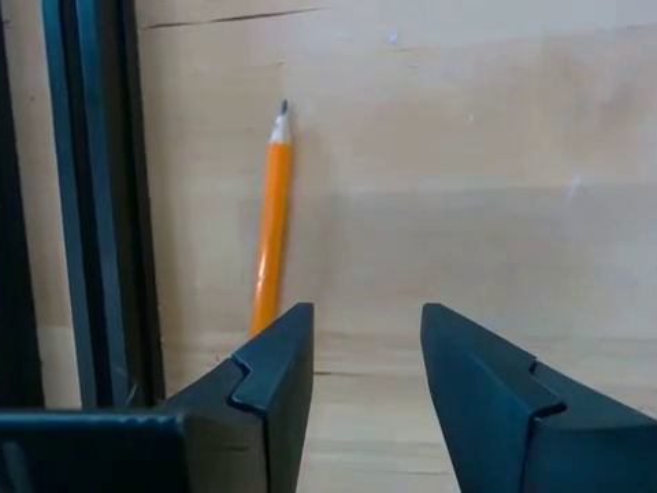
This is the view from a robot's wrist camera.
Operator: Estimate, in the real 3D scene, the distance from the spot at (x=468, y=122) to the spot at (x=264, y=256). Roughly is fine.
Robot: 3 in
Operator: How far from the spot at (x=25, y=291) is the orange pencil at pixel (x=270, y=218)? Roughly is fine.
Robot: 4 in
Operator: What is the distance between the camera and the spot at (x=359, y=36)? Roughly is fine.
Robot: 6 in
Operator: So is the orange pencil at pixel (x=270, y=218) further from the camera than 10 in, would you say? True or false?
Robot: false
